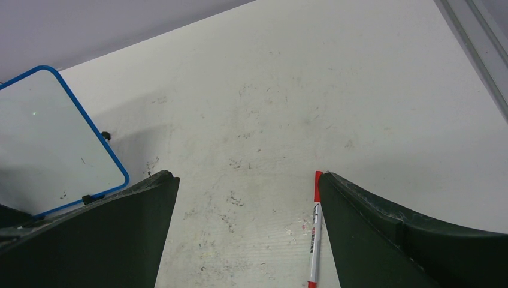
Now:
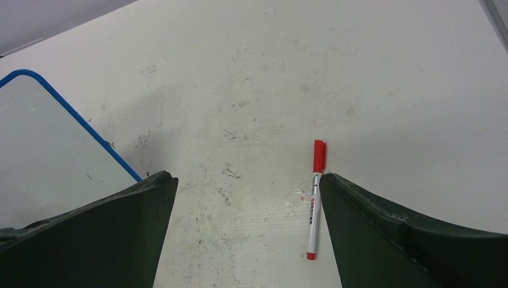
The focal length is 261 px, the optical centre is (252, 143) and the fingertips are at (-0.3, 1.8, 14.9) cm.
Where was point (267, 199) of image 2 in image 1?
[269, 227]
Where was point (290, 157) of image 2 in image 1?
[292, 187]
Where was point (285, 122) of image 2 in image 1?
[287, 153]
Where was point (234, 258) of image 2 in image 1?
[236, 286]
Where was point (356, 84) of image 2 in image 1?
[354, 120]
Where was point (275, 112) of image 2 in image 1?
[278, 143]
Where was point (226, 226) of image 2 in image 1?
[228, 253]
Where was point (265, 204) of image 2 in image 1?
[267, 232]
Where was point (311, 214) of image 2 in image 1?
[312, 243]
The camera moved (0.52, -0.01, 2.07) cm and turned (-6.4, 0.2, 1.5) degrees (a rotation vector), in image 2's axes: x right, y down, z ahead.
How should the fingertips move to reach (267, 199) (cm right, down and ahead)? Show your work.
Match in image 1: (269, 227)
Lens distortion: small
Without the rotation = (269, 227) rotated by (6.4, -0.2, -1.5) degrees = (269, 195)
Parallax in y = 195 - 199 = -4 px, too small to triangulate
Depth: about 33.8 cm
Right of the camera = (x - centre x) * depth / focal length = (267 - 252) * 33.8 / 261 = 1.9 cm
Down from the camera = (y - centre y) * depth / focal length = (199 - 143) * 33.8 / 261 = 7.3 cm
Offset = (right, down, depth) - fingertips = (1.9, 7.3, 33.8) - (-0.3, 1.8, 14.9) = (2.2, 5.5, 18.9) cm
Is that point where the fingertips would close? no
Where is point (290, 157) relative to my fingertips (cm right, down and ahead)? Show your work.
Match in image 1: (292, 187)
Lens distortion: small
Without the rotation = (292, 187) rotated by (6.4, -0.2, -1.5) degrees = (291, 156)
Parallax in x = 291 - 290 = 1 px, too small to triangulate
Depth: about 34.6 cm
Right of the camera = (x - centre x) * depth / focal length = (290 - 252) * 34.6 / 261 = 5.0 cm
Down from the camera = (y - centre y) * depth / focal length = (157 - 143) * 34.6 / 261 = 1.9 cm
Offset = (right, down, depth) - fingertips = (5.0, 1.9, 34.6) - (-0.3, 1.8, 14.9) = (5.3, 0.1, 19.7) cm
Is that point where the fingertips would close? no
